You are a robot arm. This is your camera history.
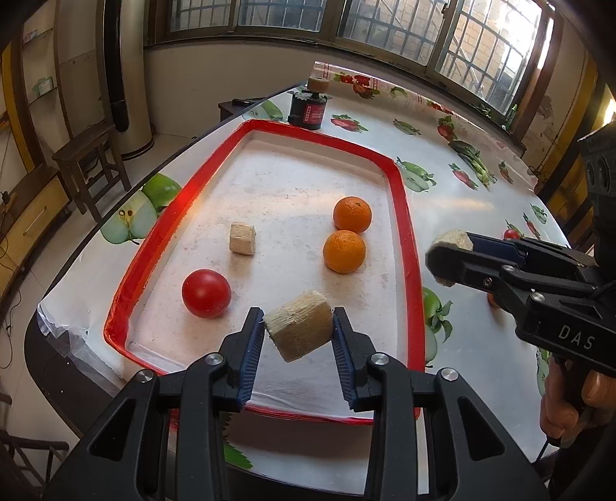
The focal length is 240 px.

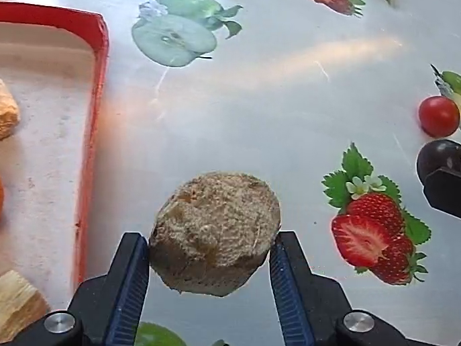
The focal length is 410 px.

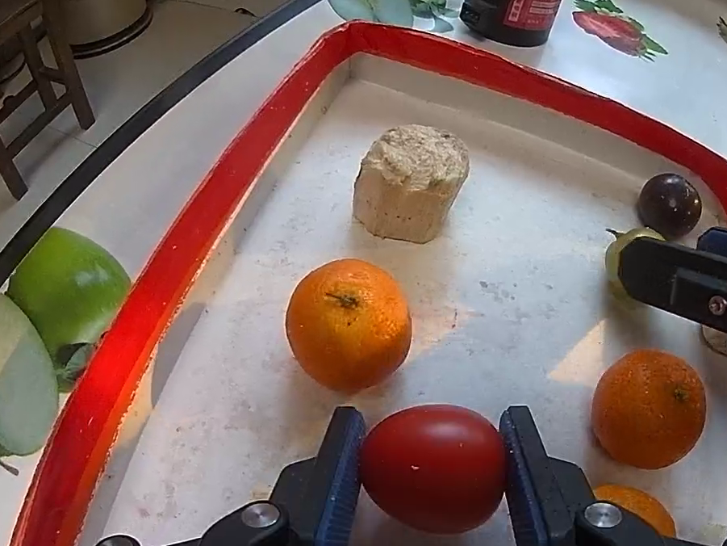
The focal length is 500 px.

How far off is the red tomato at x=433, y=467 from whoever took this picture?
About 10.1cm from the camera.

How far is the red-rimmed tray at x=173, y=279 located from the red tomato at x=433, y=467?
Around 8.8cm, point to point.

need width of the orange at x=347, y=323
It's about 3.3cm across.

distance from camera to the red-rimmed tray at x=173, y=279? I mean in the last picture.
Close to 12.7cm.

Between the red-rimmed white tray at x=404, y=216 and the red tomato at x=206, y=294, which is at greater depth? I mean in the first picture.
The red-rimmed white tray is farther.

